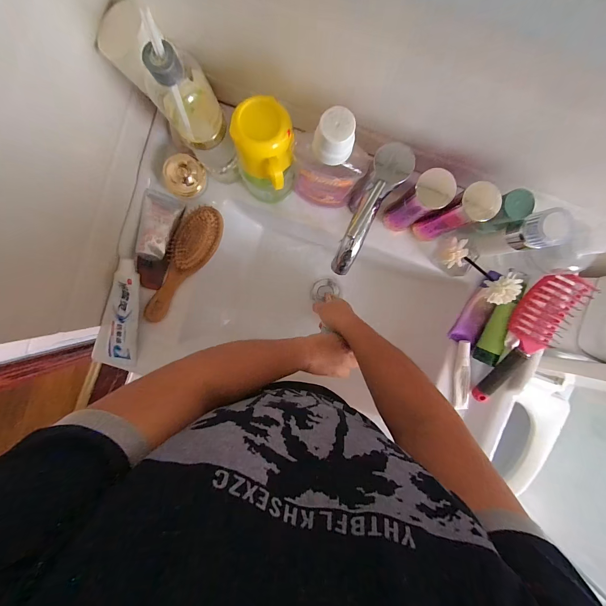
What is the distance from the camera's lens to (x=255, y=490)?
186 mm

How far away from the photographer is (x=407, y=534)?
179 mm

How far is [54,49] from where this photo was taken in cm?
29.4

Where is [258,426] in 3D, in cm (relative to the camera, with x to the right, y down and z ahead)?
(-3.5, 9.7, 22.7)

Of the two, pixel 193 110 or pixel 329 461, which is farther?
pixel 193 110

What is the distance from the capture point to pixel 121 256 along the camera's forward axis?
489 millimetres

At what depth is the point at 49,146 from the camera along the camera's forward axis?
32.3cm

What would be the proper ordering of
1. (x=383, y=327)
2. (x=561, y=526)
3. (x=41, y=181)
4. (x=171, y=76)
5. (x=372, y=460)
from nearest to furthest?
(x=372, y=460) → (x=171, y=76) → (x=41, y=181) → (x=383, y=327) → (x=561, y=526)

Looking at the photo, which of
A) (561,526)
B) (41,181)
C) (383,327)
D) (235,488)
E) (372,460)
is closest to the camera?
(235,488)

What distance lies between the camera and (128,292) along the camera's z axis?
1.558 feet

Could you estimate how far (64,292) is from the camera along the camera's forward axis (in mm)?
406

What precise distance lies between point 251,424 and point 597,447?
127.4cm

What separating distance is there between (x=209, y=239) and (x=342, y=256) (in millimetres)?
236

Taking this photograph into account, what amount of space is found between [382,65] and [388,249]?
11.50 inches

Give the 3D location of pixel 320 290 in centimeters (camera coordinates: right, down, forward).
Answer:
(3.9, -2.7, 65.0)

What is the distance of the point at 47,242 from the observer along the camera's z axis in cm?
35.6

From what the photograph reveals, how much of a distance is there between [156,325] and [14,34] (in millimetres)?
373

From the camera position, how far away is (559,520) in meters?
0.935

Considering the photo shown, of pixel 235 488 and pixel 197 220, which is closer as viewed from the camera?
pixel 235 488

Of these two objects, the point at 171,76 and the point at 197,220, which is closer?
the point at 171,76

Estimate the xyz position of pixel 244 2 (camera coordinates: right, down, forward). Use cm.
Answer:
(-6.6, -34.1, 32.8)

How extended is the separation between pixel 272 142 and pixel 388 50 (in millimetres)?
186

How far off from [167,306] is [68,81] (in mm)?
314
